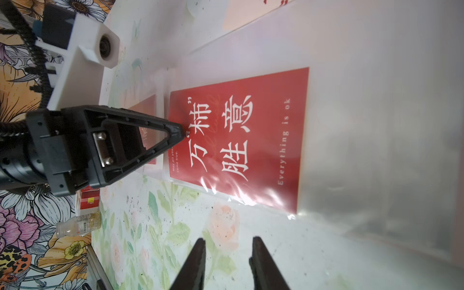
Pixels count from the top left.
Estimate the distance between the camera and the photo album. Tell me briefly. Its depth is about 0.10m.
Is the photo album leftwards compared to the claw? (yes/no) No
Is the red card positioned to the left or right of the gripper in this frame? Tell me briefly. For the red card, it's right.
if the hand moves 0.031m straight ahead, does it still fall short of the red card
(yes/no) Yes
